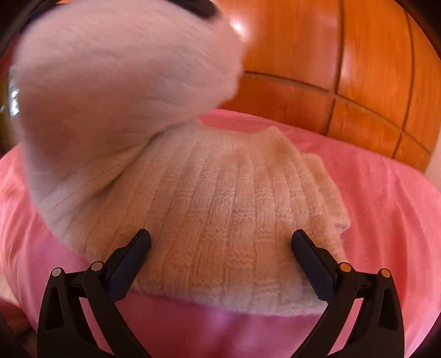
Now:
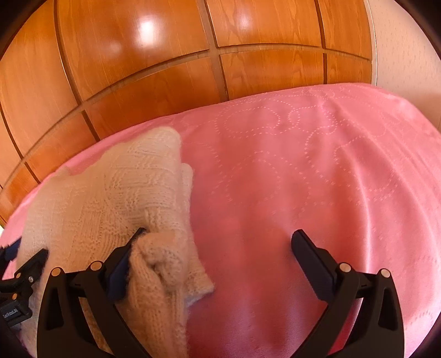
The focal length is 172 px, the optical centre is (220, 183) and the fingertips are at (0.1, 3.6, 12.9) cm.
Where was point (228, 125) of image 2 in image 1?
[336, 155]
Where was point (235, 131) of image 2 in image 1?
[342, 162]
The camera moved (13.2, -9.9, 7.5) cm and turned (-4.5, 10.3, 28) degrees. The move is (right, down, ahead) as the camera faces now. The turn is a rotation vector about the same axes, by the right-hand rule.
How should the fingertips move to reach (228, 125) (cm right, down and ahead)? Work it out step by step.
Same point in image 1: (336, 155)
Lens distortion: too large to triangulate
Estimated depth: about 29.0 cm
Right of the camera: about 1.4 cm
Down from the camera: about -10.4 cm
Offset = (right, down, depth) - fingertips = (1.4, -10.4, 29.0) - (0.1, 3.6, 12.9) = (1.3, -14.0, 16.1) cm
Between the fingers? no
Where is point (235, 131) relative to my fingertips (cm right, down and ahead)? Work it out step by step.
Same point in image 1: (342, 162)
Lens distortion: too large to triangulate
Estimated depth: about 26.4 cm
Right of the camera: about 2.5 cm
Down from the camera: about -8.3 cm
Offset = (right, down, depth) - fingertips = (2.5, -8.3, 26.4) - (0.1, 3.6, 12.9) = (2.4, -11.9, 13.5) cm
Between the fingers? no
